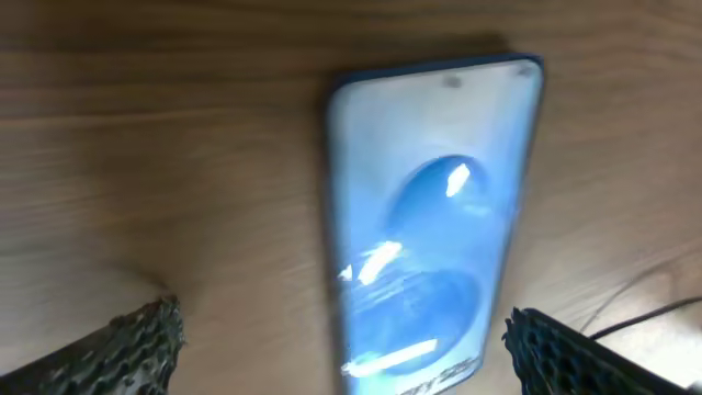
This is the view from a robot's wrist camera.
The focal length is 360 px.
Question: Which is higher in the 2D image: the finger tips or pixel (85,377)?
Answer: The finger tips.

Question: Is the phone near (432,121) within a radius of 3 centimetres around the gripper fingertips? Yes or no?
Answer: No.

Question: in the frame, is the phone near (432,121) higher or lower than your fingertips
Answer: Higher.

